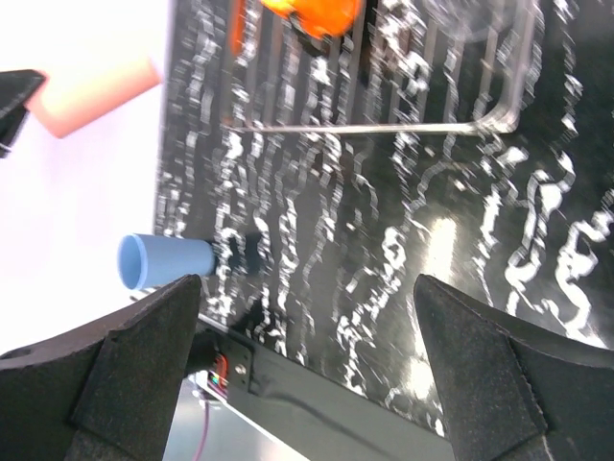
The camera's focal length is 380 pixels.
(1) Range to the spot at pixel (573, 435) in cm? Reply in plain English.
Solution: The spot at pixel (573, 435) appears at a camera distance of 6.2 cm.
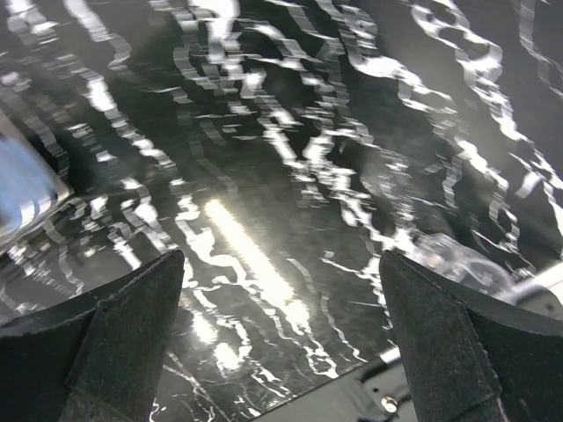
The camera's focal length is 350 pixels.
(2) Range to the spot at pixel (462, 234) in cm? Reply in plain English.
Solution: The spot at pixel (462, 234) appears at a camera distance of 30.6 cm.
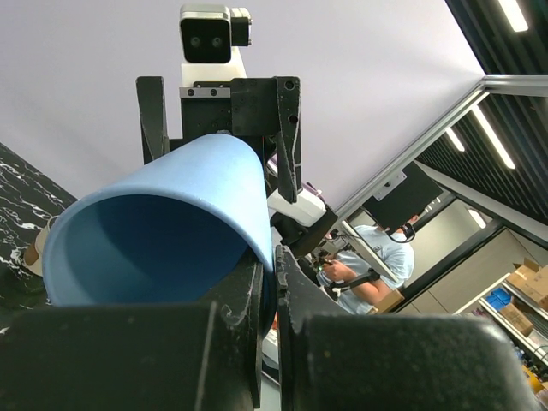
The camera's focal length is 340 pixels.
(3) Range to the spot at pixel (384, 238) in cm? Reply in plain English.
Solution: The spot at pixel (384, 238) appears at a camera distance of 123.6 cm.
